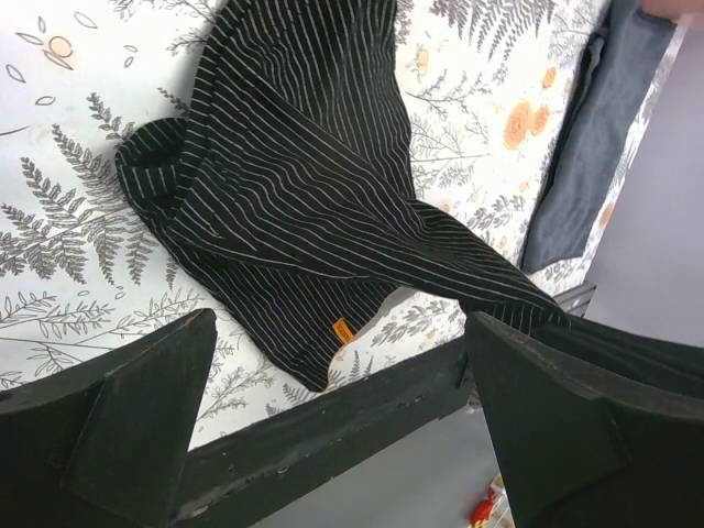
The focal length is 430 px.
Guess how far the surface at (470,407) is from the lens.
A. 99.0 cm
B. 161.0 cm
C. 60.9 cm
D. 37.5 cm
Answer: C.
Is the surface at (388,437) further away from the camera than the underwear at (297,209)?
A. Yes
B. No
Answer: A.
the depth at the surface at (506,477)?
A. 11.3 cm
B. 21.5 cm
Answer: A.
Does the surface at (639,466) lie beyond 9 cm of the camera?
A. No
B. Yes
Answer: A.
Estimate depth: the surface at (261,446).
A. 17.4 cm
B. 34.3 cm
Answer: B.
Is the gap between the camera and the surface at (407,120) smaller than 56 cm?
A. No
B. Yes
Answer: B.
